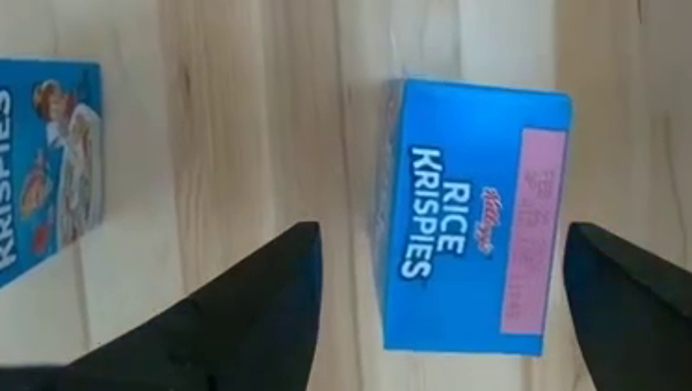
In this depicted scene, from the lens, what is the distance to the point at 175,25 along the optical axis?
261 millimetres

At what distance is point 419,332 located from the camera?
0.525ft

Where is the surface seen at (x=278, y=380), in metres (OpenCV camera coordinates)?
(-0.009, 0.024, 0.082)

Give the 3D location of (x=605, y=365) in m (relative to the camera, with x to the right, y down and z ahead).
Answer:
(0.039, 0.025, 0.089)

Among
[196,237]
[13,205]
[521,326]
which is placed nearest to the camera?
[521,326]

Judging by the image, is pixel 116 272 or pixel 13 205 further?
pixel 116 272

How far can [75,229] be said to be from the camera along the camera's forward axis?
24.8 centimetres

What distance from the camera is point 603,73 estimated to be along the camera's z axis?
0.26 meters

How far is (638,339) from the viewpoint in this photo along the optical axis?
79 mm

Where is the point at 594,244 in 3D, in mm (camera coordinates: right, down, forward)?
(39, 8, 92)

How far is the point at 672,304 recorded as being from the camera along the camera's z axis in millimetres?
71

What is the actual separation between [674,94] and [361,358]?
0.19 meters

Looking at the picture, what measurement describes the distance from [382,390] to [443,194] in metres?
0.17

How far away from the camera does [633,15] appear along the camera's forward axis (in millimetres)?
258

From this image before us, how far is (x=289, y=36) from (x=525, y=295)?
15.8cm

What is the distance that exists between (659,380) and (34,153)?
0.20 m

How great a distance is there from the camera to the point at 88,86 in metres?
0.25

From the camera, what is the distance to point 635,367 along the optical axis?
0.08 meters

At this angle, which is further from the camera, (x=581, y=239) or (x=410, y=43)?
(x=410, y=43)

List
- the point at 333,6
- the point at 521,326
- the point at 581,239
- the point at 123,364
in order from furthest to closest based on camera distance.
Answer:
the point at 333,6 → the point at 521,326 → the point at 581,239 → the point at 123,364

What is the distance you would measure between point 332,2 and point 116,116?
0.350ft

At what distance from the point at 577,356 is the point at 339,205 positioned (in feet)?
0.45
